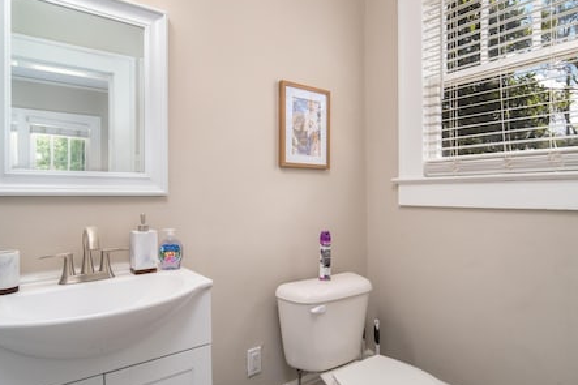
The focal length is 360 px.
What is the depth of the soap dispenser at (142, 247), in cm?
123.2
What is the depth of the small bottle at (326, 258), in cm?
168.6
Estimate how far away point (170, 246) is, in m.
1.30
